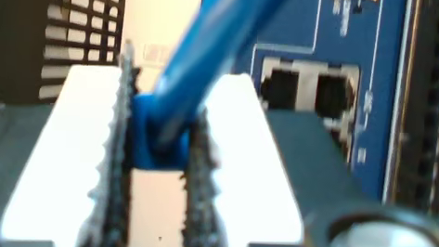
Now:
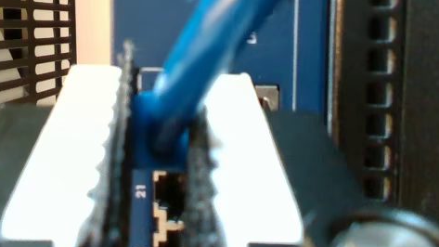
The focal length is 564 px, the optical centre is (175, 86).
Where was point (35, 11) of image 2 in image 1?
[93, 18]
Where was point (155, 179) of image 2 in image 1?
hidden
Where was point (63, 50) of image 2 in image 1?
[108, 58]
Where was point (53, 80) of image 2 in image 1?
hidden
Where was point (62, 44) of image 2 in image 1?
[108, 52]
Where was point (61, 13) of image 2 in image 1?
[110, 23]
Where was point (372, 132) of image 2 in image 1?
[432, 103]
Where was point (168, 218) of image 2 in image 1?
hidden
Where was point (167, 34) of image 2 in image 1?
[280, 23]
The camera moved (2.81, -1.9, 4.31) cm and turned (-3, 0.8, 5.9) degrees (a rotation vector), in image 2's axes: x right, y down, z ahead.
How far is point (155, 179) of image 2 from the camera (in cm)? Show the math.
Same point in image 1: hidden, so can't triangulate
Estimated depth ≈ 12.8 cm
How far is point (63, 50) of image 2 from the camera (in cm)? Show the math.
Same point in image 1: (108, 58)
Lens distortion: small
With the camera's turn undone = (108, 58) rotated by (3, -0.8, -5.9) degrees = (96, 36)
Parallax in x = 96 − 63 = 33 px
Pixels from centre = 96 − 175 = -79 px
Depth = (focal length × move right − pixels from centre × move ahead) ÷ parallax = (564 × 2.81 − (-79) × 4.31) ÷ 33 = (1584.84 − (-340.49)) ÷ 33 = 1925.33 ÷ 33 = 58.3 cm
